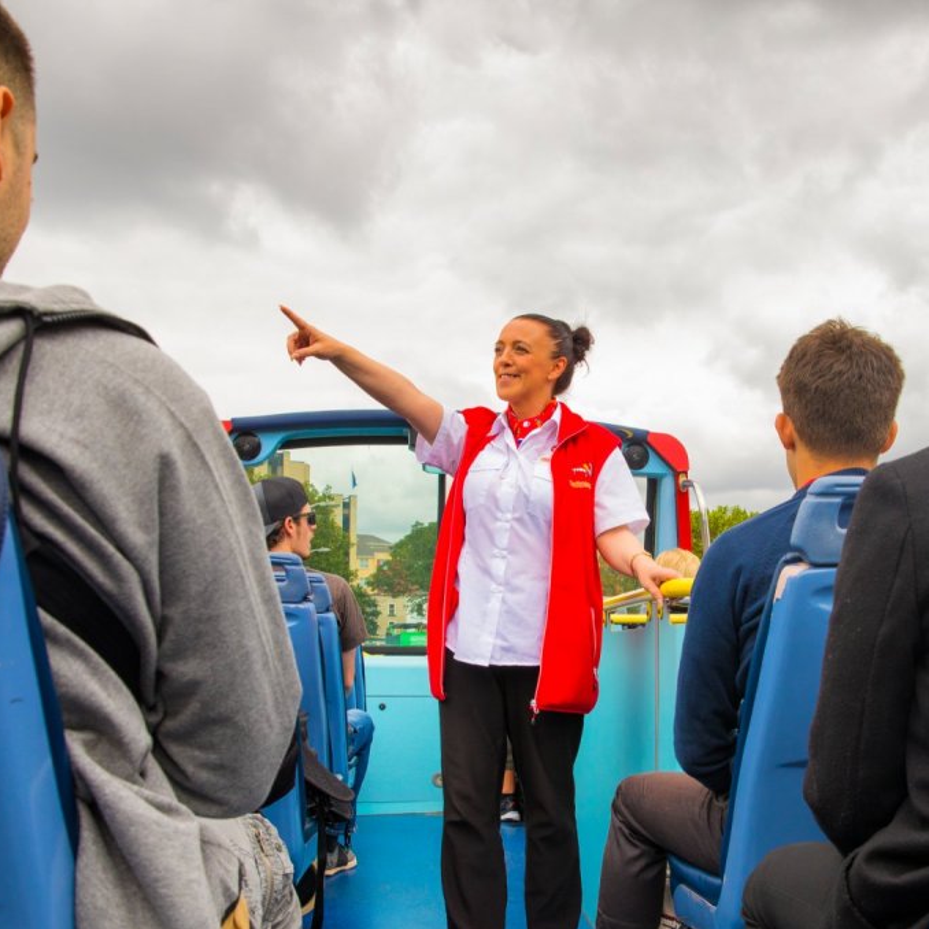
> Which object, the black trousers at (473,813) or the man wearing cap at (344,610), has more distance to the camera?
man wearing cap
